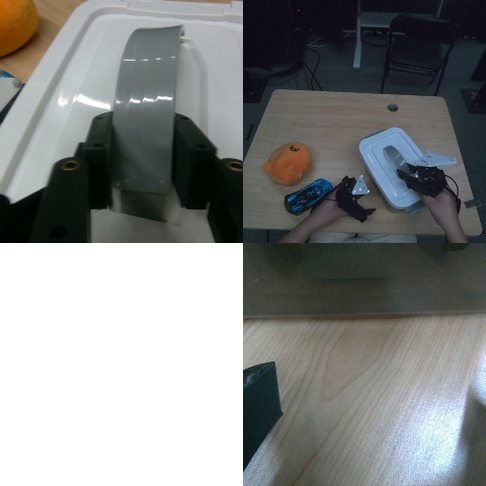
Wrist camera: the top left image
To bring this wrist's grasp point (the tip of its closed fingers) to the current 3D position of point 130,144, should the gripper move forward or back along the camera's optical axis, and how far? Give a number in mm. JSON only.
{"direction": "back", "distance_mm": 18}

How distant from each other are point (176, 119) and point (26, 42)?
34.1 centimetres

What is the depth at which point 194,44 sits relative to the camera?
201mm

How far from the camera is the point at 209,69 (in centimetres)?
18.3

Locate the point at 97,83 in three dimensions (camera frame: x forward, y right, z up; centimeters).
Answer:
(18.0, -2.0, 3.1)

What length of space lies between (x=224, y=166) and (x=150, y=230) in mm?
51

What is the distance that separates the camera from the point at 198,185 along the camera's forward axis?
0.254ft

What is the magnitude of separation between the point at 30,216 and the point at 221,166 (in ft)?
0.197

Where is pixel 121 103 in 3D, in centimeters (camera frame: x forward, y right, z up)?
(10.0, 0.0, 0.8)

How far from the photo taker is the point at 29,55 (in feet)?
1.179

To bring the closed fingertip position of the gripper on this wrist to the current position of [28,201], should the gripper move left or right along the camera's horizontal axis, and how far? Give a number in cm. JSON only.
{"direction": "left", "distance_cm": 3.4}

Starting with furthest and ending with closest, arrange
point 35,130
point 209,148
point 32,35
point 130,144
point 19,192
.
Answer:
point 32,35, point 35,130, point 19,192, point 130,144, point 209,148

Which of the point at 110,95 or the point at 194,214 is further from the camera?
the point at 110,95

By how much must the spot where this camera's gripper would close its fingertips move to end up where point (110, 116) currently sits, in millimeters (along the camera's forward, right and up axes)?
(-11, -12, 9)

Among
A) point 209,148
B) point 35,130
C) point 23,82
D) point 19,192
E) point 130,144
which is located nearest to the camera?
point 209,148

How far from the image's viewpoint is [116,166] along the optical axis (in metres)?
0.095

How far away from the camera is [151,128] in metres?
0.093

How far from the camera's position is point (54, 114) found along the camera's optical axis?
165 millimetres

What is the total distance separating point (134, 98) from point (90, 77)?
0.308ft

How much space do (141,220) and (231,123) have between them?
3.55 inches

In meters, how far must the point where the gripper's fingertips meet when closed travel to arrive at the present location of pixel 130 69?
0.034

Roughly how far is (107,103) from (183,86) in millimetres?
61

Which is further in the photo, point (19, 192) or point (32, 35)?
point (32, 35)

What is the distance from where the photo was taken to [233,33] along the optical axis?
20.8 cm

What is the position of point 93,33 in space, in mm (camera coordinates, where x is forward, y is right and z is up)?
(219, -28, 88)

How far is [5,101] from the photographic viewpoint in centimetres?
16.7

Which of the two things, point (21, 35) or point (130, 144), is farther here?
point (21, 35)
